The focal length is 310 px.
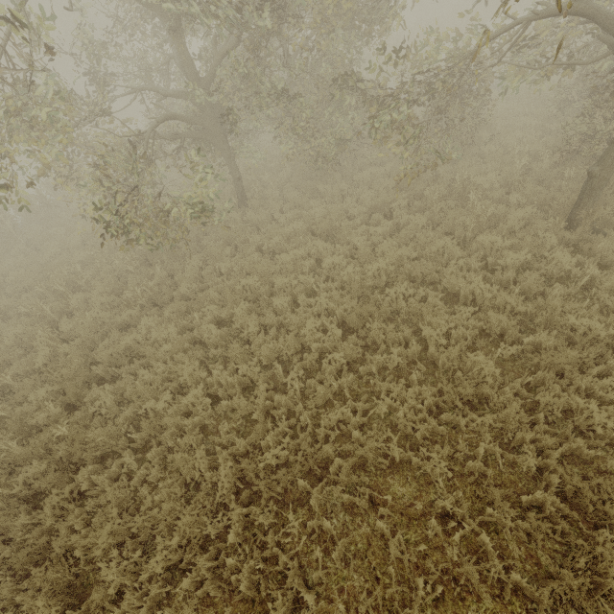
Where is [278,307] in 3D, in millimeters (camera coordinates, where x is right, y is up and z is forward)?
(-680, -12, 7375)

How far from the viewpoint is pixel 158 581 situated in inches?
173

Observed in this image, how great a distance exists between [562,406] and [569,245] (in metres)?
4.37

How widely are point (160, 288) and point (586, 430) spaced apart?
32.9ft

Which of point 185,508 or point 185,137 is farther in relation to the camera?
point 185,137

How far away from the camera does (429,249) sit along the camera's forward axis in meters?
7.59

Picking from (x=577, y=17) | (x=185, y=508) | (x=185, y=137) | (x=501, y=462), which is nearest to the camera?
(x=501, y=462)

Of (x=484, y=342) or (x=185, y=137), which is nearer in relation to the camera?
(x=484, y=342)

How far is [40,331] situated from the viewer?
8367 millimetres

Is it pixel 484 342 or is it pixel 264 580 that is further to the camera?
pixel 484 342

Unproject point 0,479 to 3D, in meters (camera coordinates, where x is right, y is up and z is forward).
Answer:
(-5.89, -3.31, 5.89)

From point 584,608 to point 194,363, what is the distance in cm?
635

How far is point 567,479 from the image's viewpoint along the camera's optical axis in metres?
3.84

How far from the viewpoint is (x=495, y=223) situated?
814 cm

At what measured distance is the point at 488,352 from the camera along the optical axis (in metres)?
5.80

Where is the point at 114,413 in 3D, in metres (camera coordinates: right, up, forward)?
(-4.09, -2.28, 6.54)

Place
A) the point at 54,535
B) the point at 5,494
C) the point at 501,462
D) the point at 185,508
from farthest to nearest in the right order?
the point at 5,494
the point at 54,535
the point at 185,508
the point at 501,462

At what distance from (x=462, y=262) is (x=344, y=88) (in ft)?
17.9

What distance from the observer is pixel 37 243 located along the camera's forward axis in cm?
1319

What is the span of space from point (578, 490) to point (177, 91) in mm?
12920

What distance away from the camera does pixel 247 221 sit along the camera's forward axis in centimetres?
1126

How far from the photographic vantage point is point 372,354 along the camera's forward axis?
20.7 ft

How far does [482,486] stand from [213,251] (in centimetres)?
842
